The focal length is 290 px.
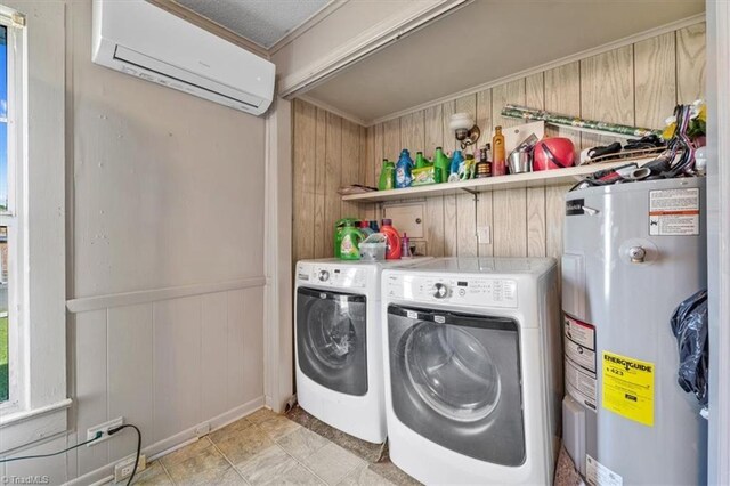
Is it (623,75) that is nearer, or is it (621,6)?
(621,6)

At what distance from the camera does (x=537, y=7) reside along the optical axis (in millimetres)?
1322

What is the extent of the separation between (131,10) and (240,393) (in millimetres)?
2036

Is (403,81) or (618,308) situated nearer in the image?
(618,308)

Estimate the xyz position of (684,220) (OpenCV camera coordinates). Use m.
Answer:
(0.93, -0.06, 0.84)

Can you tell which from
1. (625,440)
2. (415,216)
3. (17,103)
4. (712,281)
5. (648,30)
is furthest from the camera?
(415,216)

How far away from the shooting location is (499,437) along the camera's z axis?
1078 mm

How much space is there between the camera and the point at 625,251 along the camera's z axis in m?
0.93

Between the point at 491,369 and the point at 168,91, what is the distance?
2.03 m

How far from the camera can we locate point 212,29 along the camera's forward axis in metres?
1.67

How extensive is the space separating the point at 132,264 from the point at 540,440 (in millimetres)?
1888

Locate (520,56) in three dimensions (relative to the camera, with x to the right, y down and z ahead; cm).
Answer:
(90, -108, 168)

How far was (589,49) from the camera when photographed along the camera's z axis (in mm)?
1616

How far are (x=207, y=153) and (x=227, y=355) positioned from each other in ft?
3.96

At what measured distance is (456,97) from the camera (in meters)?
2.11

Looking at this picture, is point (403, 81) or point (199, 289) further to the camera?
point (403, 81)

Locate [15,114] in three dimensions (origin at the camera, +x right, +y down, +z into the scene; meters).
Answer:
(-1.39, -0.51, 1.16)

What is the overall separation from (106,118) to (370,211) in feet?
5.85

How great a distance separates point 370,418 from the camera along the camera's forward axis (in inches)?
58.9

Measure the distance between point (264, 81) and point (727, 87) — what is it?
183cm

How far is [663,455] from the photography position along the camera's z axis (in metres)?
0.89

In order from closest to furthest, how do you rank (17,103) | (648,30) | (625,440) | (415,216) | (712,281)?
(712,281) < (625,440) < (17,103) < (648,30) < (415,216)

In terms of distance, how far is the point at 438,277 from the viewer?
1.19 metres
